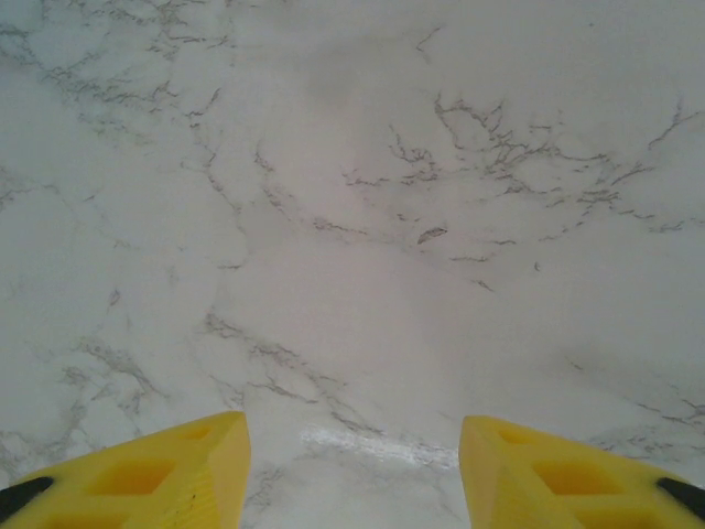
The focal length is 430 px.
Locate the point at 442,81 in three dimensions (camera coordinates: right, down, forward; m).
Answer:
(0.041, -0.085, 0.196)

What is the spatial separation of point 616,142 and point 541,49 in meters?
0.049

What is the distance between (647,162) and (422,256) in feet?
0.320

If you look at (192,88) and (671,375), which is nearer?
(671,375)

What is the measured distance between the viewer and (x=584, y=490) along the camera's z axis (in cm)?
7.1

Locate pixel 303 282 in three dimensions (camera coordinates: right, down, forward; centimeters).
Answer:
(-2.6, 0.8, 23.5)

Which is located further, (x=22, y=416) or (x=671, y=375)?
(x=22, y=416)

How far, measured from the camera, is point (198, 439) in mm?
77

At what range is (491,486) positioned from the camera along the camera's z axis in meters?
0.073

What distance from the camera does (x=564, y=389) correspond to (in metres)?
0.188

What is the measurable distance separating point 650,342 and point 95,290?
0.330 meters

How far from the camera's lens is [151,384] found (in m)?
0.291

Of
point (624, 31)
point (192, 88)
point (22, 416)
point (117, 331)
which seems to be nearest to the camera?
point (624, 31)

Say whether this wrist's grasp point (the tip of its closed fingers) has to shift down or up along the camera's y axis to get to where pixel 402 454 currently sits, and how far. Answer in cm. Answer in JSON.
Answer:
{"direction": "down", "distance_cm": 6.0}

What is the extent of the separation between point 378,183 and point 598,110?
0.320 ft

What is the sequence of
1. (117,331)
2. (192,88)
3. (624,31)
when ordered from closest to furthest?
(624,31) → (192,88) → (117,331)

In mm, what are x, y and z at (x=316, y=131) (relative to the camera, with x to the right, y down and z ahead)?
(-18, -70, 224)

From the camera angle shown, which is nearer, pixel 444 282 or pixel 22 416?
pixel 444 282

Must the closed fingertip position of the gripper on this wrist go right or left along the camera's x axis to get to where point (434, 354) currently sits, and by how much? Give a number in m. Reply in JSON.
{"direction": "right", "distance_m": 0.039}

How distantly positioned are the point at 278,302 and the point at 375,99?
119 mm

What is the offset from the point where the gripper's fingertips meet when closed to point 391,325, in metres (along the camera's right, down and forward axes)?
(0.019, -0.007, 0.124)

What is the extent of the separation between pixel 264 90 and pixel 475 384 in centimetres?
18.6

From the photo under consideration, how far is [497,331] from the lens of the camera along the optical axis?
19.7 cm

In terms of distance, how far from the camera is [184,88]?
0.837ft

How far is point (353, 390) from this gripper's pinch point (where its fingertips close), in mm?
140

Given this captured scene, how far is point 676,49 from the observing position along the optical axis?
6.32 inches

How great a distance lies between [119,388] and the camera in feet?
1.000
